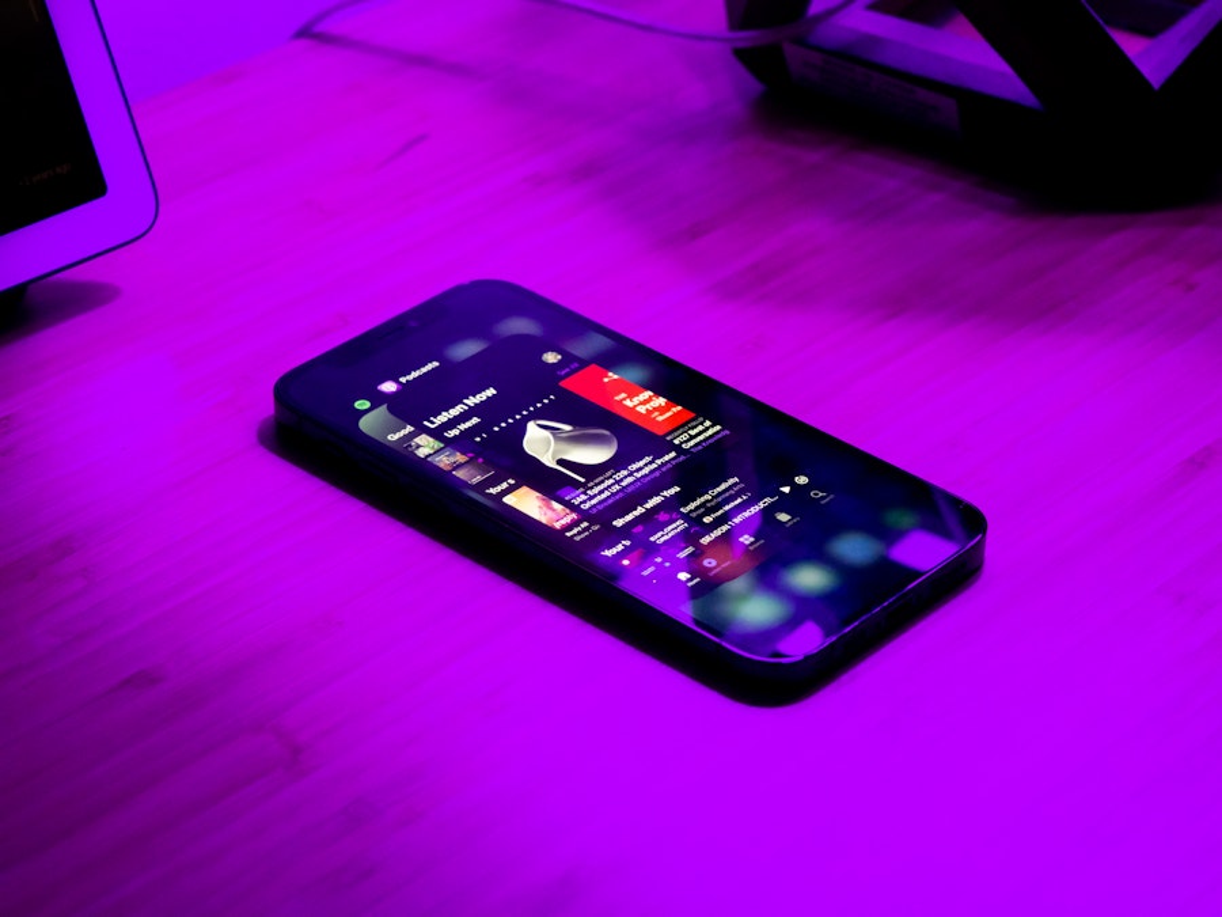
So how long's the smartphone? 5.6 inches.
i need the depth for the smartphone 21.0 inches.
